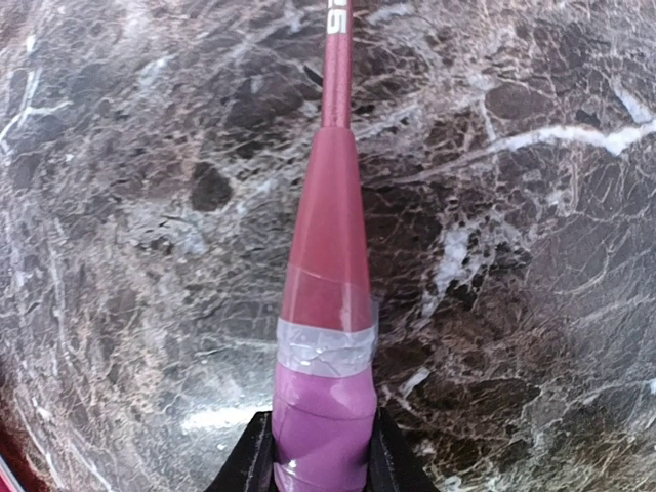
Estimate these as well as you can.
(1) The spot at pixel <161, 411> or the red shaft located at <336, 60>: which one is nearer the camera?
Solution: The nearer one is the red shaft located at <336, 60>.
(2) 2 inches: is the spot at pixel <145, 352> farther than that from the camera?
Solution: Yes
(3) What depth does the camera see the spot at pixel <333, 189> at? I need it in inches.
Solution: Maybe 2.9 inches.
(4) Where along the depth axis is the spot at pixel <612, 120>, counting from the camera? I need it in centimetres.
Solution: 7.7 centimetres or so.
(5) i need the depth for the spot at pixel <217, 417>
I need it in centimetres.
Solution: I'd estimate 11.4 centimetres.
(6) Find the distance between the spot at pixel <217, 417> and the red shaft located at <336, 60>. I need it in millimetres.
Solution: 123 millimetres or so.
